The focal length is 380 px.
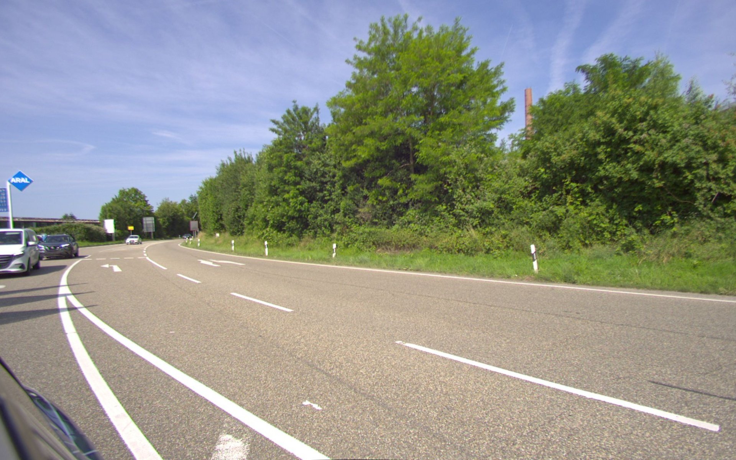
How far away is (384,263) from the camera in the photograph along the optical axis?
16190mm

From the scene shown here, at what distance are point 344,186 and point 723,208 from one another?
17.6 m

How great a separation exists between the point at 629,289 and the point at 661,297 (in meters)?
1.10

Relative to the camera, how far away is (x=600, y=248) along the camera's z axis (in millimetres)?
12908

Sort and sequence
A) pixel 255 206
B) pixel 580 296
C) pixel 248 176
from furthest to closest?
pixel 248 176, pixel 255 206, pixel 580 296

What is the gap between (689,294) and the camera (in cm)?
836

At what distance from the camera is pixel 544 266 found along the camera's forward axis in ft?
39.1

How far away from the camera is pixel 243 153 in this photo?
45603 millimetres

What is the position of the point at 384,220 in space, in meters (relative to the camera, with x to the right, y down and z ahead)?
(1.27, -0.48, 21.98)

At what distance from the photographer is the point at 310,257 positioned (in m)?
20.9

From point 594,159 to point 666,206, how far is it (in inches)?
103

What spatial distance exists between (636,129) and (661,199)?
2372mm

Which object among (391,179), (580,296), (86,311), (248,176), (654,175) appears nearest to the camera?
(86,311)

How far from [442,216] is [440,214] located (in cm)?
50

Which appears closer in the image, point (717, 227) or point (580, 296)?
point (580, 296)

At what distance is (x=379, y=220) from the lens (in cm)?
2152

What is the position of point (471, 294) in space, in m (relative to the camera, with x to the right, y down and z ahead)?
(2.58, 1.51, 9.00)

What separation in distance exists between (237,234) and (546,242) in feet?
114

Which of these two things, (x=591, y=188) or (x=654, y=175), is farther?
(x=591, y=188)

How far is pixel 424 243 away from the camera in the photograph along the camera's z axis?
18242 millimetres

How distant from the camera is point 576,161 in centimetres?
1415

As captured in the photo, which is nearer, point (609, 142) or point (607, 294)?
point (607, 294)

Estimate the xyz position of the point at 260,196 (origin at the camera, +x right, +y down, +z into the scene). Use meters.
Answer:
(-9.01, -2.74, 33.88)
